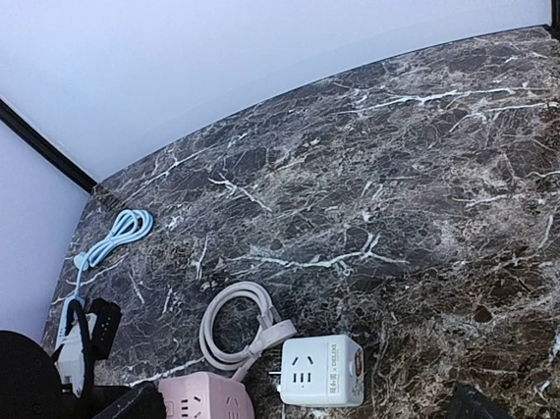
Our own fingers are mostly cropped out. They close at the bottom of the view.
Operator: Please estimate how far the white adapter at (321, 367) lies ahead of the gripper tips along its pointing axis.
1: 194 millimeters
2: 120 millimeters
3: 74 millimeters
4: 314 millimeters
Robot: 2
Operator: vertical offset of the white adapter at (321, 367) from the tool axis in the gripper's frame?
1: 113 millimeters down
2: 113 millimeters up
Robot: 1
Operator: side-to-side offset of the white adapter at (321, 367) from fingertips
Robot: 12 millimeters right
